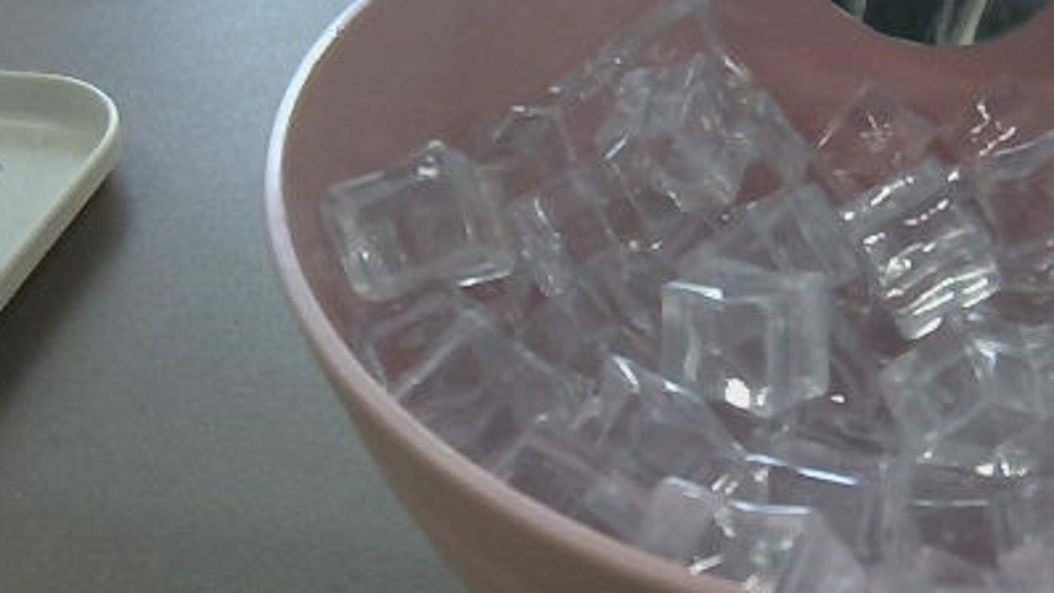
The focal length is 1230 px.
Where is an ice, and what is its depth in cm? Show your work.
Position in the image: (417, 223)
Edge pixels: (395, 166), (438, 280)
Span in pixels = √((438 - 395)² + (280 - 166)²) = 122 px
True span ≈ 2.0 cm
Depth = focal length · true span / span in pixels = 1230 · 2.0 / 122 = 20.2 cm
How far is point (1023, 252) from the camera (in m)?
0.234
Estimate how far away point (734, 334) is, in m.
0.214
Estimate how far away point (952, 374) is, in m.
0.206
